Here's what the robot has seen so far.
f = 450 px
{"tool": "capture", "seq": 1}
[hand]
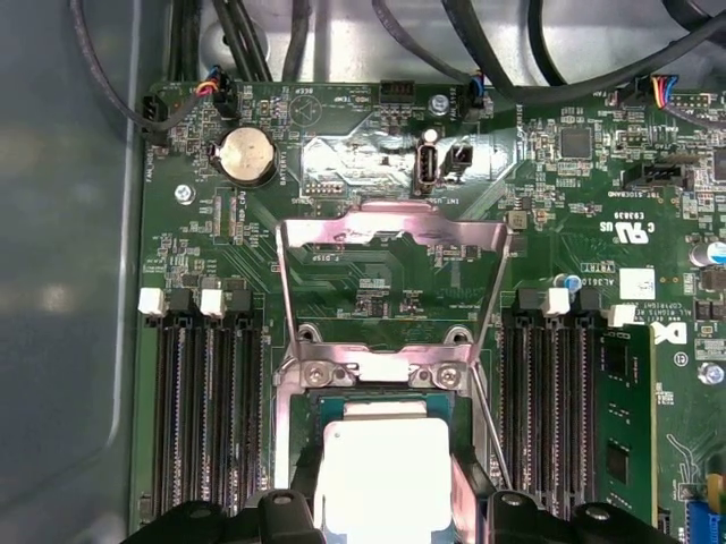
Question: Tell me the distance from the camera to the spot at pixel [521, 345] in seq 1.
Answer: 6.4 inches.

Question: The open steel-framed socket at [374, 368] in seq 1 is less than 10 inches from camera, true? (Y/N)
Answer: Y.

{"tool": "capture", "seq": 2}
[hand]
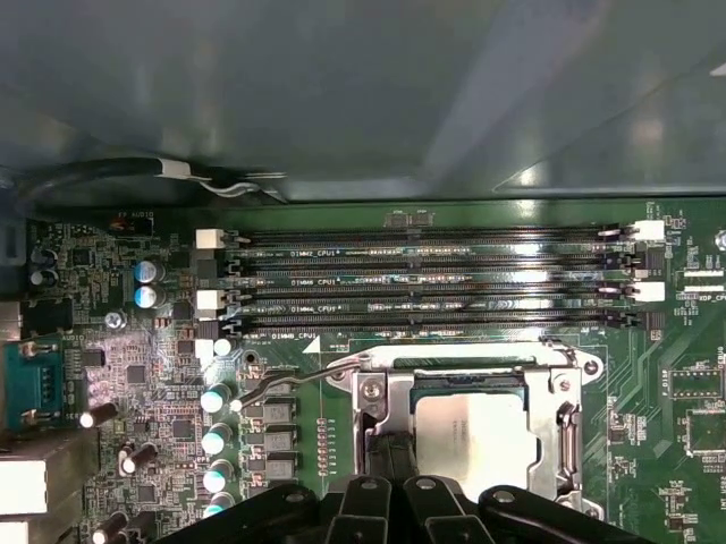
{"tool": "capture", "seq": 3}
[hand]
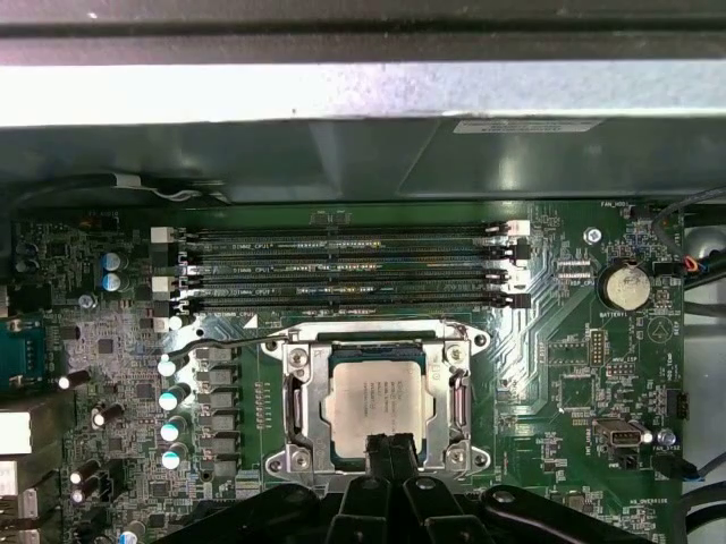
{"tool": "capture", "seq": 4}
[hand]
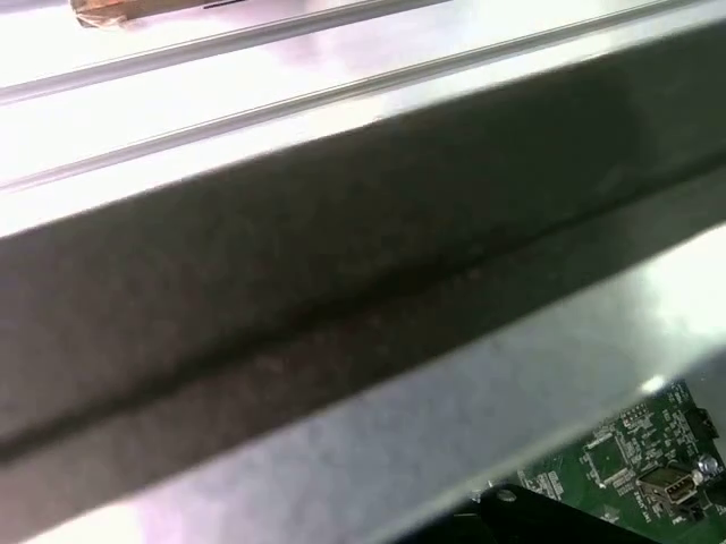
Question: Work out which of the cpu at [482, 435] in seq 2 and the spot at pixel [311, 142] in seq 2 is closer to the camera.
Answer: The spot at pixel [311, 142] in seq 2.

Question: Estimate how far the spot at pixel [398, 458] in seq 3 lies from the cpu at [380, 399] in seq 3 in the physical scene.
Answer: 2.6 inches.

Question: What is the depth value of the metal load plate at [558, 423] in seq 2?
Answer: 6.4 inches.

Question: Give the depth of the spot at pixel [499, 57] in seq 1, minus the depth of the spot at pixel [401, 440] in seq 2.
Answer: 1.2 inches.

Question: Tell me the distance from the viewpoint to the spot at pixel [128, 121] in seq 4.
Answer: 7.1 inches.

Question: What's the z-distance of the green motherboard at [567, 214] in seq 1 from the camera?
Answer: 6.6 inches.

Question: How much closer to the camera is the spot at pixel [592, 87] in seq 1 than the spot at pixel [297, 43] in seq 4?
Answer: 1.6 inches.

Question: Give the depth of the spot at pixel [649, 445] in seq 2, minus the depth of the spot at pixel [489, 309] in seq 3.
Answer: -1.4 inches.

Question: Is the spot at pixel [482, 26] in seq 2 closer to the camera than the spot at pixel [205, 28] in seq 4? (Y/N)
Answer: Y.

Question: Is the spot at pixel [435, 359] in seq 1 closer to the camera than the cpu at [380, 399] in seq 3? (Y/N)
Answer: Y.

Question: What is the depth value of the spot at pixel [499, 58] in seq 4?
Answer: 8.5 inches.

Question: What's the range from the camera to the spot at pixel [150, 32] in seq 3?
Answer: 2.0 inches.

